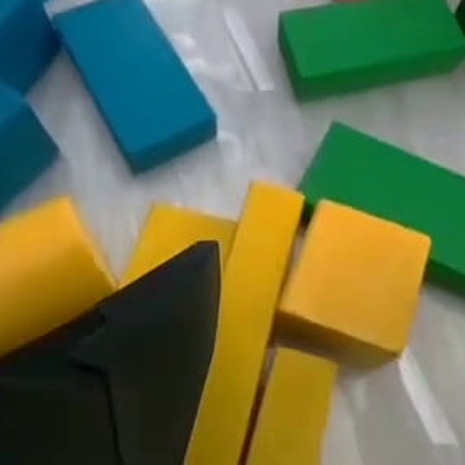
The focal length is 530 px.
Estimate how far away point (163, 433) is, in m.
0.073
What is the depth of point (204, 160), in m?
0.167
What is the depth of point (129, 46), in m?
0.167
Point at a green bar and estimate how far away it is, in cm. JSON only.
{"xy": [462, 213], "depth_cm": 14.9}
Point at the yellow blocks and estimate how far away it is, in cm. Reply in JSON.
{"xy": [339, 280], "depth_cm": 12.2}
